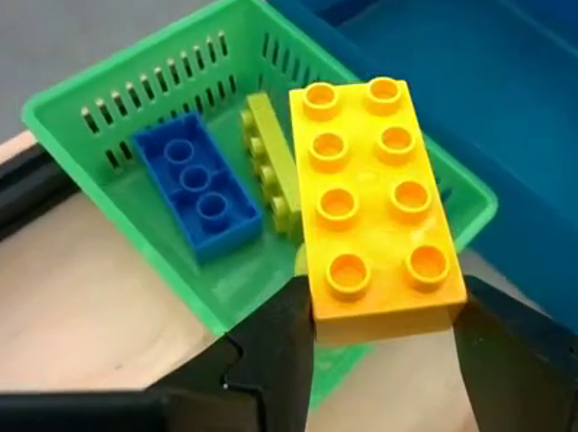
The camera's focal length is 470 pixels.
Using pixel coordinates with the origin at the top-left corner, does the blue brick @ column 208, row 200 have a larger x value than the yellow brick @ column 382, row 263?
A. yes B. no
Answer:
B
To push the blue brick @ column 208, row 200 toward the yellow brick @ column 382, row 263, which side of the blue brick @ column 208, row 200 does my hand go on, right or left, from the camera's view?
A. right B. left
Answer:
B
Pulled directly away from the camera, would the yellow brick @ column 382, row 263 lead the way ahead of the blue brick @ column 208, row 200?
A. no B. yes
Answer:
A
